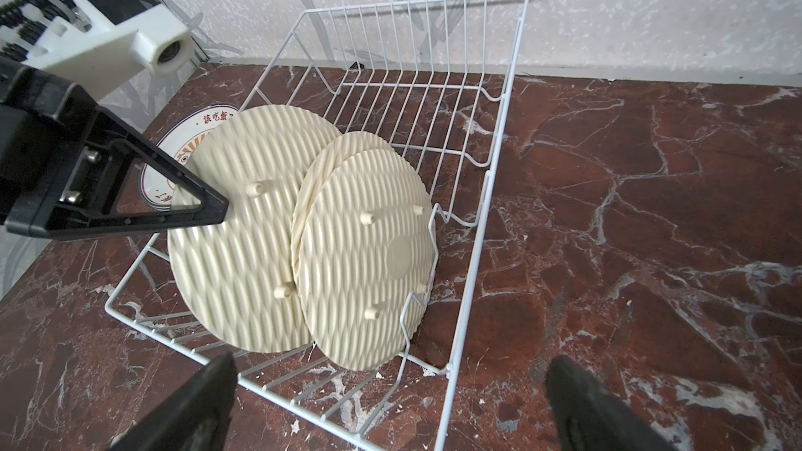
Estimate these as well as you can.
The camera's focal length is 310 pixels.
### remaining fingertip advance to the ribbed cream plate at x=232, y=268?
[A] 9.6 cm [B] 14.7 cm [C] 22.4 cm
A

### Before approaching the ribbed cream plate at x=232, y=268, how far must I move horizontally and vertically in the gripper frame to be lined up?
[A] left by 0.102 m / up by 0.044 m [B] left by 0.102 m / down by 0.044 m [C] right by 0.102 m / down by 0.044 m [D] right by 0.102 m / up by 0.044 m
B

